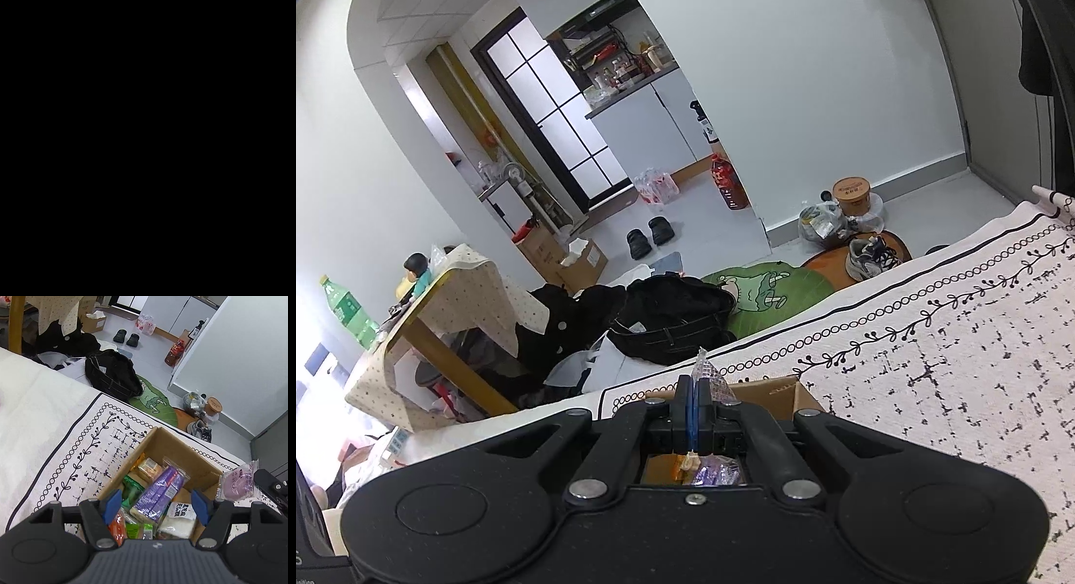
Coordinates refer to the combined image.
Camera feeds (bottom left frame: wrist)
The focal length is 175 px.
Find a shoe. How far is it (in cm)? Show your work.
Position in the image: (200, 430)
Edges: (188, 424), (211, 434)
Size in the image = sqrt((211 - 188)^2 + (434 - 424)^2) = 25 px
True size ≈ 16.3 cm
Distance = focal length * true size / size in the image = 175 * 16.3 / 25 = 114.1 cm
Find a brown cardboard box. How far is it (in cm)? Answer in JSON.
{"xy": [170, 444], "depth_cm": 29.7}
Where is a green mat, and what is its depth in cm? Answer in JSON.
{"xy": [156, 404], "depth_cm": 116.4}
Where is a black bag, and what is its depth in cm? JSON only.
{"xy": [114, 374], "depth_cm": 88.1}
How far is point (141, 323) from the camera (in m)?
1.757
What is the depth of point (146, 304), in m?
1.684
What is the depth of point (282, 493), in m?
0.126
